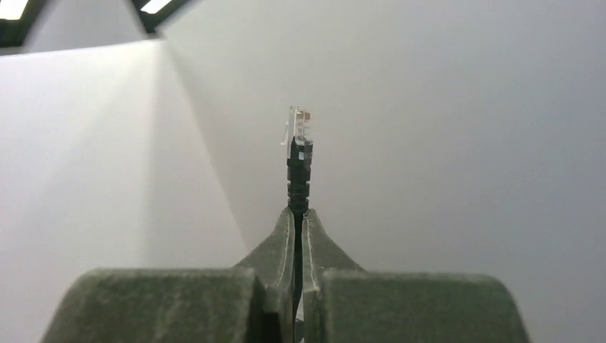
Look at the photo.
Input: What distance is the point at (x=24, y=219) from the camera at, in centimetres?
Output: 65.6 cm, roughly.
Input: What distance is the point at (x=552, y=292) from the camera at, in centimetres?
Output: Depth: 51.1 cm.
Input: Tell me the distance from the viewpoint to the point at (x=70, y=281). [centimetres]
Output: It's about 71.1 cm away.
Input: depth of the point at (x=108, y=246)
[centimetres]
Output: About 77.0 cm.
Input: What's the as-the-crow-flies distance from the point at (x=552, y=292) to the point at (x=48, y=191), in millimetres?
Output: It's about 1013 mm.
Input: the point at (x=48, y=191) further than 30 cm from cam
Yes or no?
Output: yes
